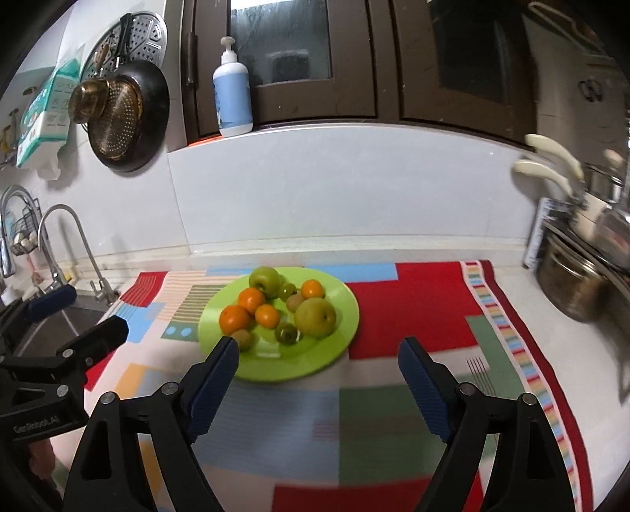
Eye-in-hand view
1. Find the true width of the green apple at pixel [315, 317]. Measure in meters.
Something like 0.049m.
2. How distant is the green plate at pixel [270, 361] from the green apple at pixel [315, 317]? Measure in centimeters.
The distance is about 7.4cm.
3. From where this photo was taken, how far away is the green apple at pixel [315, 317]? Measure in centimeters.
It's 27.2cm away.
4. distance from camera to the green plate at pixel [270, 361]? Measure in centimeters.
I'd say 26.0cm.
